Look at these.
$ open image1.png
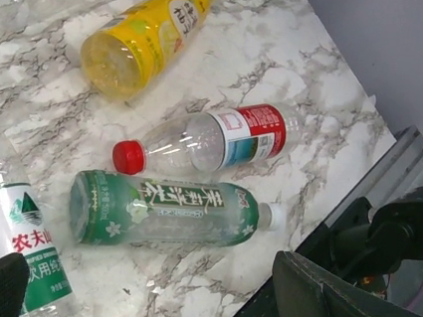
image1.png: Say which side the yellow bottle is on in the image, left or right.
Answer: left
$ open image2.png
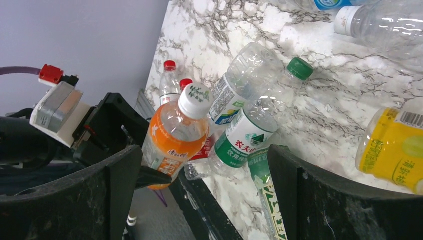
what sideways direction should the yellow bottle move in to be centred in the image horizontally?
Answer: left
